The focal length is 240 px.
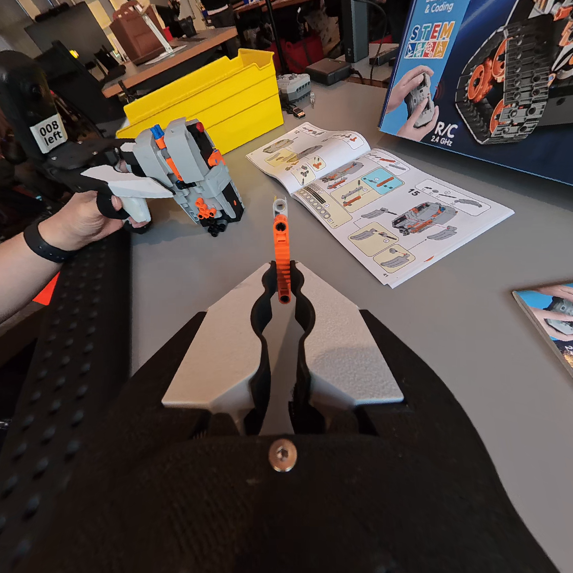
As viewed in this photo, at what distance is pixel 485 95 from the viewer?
20.4 centimetres

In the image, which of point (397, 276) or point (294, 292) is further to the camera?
point (397, 276)

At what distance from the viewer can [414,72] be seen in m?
0.249

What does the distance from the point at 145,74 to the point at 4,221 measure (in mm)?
1677

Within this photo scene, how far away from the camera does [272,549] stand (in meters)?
0.039

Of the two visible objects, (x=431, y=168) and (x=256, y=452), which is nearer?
(x=256, y=452)

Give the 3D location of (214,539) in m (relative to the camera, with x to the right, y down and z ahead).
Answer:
(-0.012, 0.042, 0.040)

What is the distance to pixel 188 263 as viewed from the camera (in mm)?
294

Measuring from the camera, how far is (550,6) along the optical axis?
16.3 centimetres

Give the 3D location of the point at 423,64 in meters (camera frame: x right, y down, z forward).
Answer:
(0.136, -0.221, 0.240)

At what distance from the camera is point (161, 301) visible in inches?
10.54

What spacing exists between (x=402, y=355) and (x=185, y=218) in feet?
1.188

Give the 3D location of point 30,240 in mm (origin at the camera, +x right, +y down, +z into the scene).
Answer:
(-342, -62, 326)

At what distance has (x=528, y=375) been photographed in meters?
0.137

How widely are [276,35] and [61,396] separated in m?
3.243

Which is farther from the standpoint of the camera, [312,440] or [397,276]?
[397,276]

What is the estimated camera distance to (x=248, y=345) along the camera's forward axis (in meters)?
0.081

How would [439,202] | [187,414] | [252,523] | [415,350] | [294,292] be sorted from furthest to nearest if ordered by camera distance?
[439,202] > [415,350] > [294,292] > [187,414] > [252,523]

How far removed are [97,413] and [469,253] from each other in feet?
1.023

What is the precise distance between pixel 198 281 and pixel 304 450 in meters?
0.244

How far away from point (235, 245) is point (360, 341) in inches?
9.18

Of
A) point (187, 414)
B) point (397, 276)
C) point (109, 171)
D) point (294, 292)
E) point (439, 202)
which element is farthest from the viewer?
point (109, 171)

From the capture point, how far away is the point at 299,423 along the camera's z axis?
0.157 meters
